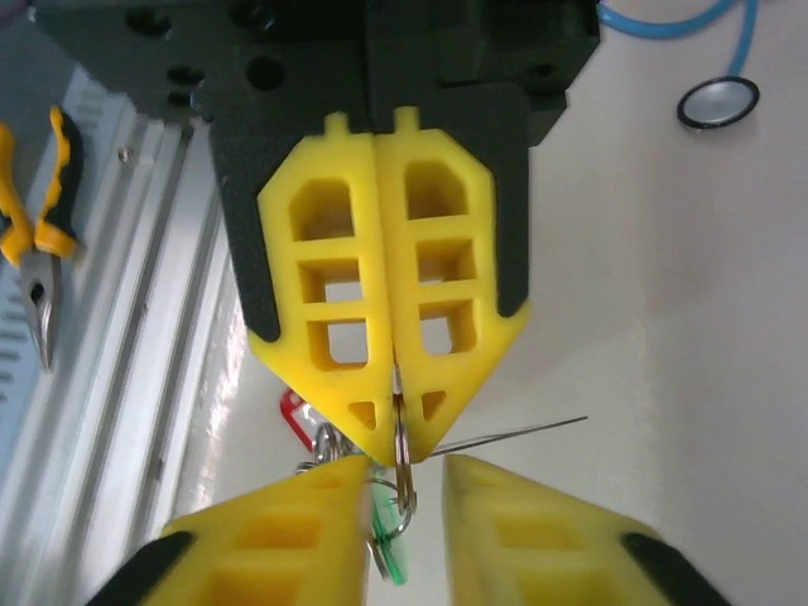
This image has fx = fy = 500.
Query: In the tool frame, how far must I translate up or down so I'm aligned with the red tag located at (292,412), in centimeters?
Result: down by 10.1 centimetres
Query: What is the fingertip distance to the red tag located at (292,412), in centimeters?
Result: ~18.7 centimetres
